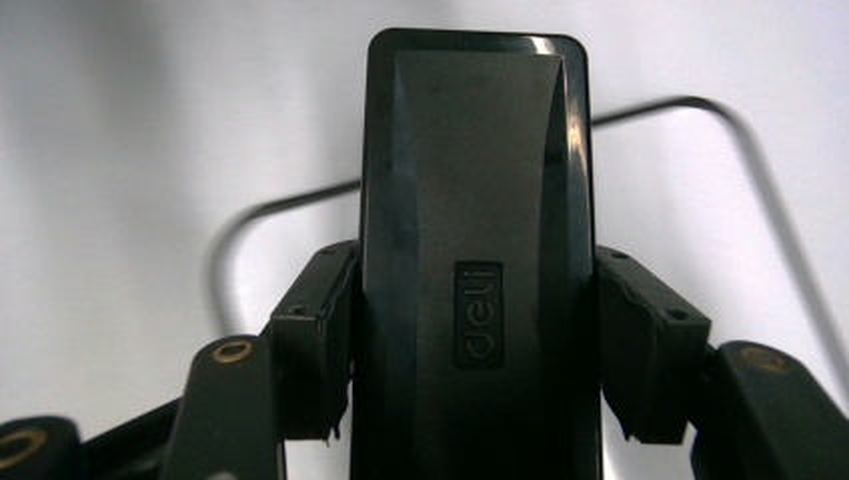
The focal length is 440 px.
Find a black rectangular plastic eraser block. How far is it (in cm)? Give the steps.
Position in the image: (475, 375)
Edge pixels: (363, 255), (591, 255)
Size in the image = 591 - 363 = 228 px
Physical size: about 4.2 cm
Distance = focal length * physical size / size in the image = 440 * 4.2 / 228 = 8.1 cm
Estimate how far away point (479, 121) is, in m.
0.08
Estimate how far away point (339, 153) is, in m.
0.12
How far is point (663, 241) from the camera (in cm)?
12.7
